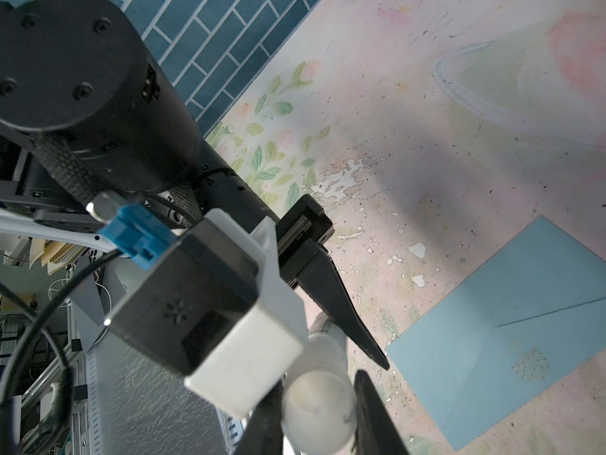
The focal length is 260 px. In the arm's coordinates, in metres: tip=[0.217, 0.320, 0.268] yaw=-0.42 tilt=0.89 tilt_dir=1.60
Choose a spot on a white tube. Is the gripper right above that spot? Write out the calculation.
White tube: at (317, 411)
Where the gripper would land: (312, 385)
Gap right in the image: about 0.008 m
Gap up in the image: about -0.003 m
Image right, in the arm's axes = (cos(yaw), sin(yaw)) = (cos(-0.42), sin(-0.42)) = (0.913, -0.408)
Image up, in the arm's axes = (-sin(yaw), cos(yaw)) = (0.408, 0.913)
Move = gap right * image right + gap up * image up = 0.008 * (0.913, -0.408) + (-0.003) * (0.408, 0.913) = (0.006, -0.006) m
Target = tip + move = (0.217, 0.320) + (0.006, -0.006) = (0.223, 0.314) m
Distance to move = sqrt(0.006^2 + (-0.006)^2) = 0.008 m
Lined up (within 0.02 m)? 0.008 < 0.02, so yes
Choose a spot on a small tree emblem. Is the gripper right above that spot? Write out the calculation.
Small tree emblem: at (531, 364)
Where the gripper would land: (312, 385)
Gap right in the image: about 0.105 m
Gap up in the image: about -0.017 m (measured parallel to the ground, though from here the point appears above the landing spot)
Image right, in the arm's axes = (cos(yaw), sin(yaw)) = (cos(-0.42), sin(-0.42)) = (0.913, -0.408)
Image up, in the arm's axes = (-sin(yaw), cos(yaw)) = (0.408, 0.913)
Move = gap right * image right + gap up * image up = 0.105 * (0.913, -0.408) + (-0.017) * (0.408, 0.913) = (0.089, -0.058) m
Target = tip + move = (0.217, 0.320) + (0.089, -0.058) = (0.306, 0.262) m
Distance to move = sqrt(0.089^2 + (-0.058)^2) = 0.106 m
Lined up (within 0.02 m)? 0.106 >= 0.02, so no
